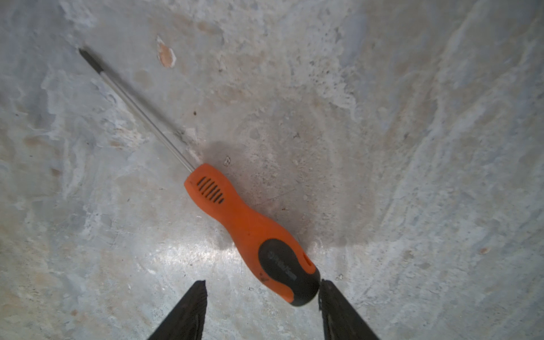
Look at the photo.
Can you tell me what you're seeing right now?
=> I see an orange and black screwdriver lying diagonally on a mottled grey surface, with the dark tips of my gripper at the bottom edge.
Tell me the distance between the camera and pixel (292, 247). (Unit: mm)
=> ~98 millimeters
depth from camera for the screwdriver near (235, 214)
(Unit: mm)
=> ~97 millimeters
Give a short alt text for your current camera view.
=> Orange-handled screwdriver on grey surface
the depth at pixel (279, 152)? (Unit: mm)
=> ~102 millimeters
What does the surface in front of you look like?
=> It is a greyish surface with uneven, mottled patches and pale streaks.
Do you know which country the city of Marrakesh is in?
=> Marrakesh is in Morocco.
